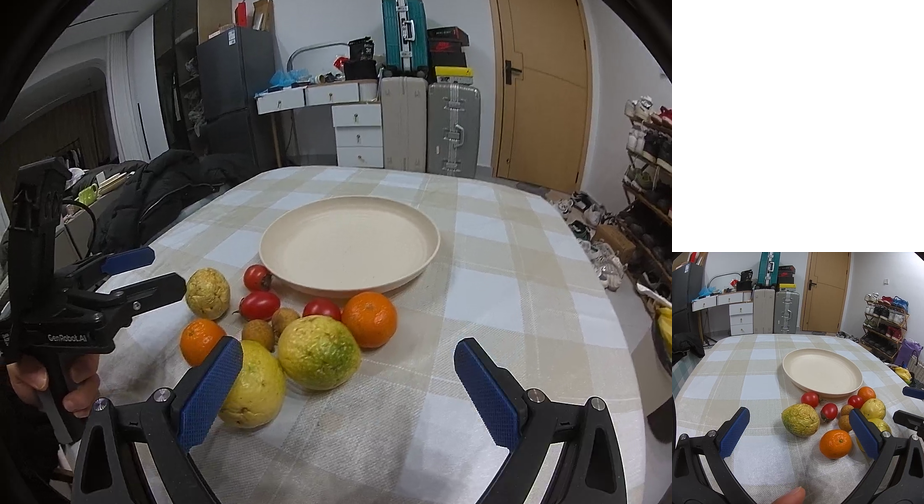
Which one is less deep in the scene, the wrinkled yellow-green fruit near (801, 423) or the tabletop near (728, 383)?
the wrinkled yellow-green fruit
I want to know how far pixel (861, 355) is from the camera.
18.0 in
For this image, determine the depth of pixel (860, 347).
21.5 in
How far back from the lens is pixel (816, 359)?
14.4 in
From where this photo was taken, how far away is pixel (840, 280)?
69.4 in
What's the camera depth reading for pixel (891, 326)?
43.6 in
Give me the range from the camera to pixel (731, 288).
49.9 in
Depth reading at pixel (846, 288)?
74.6 in
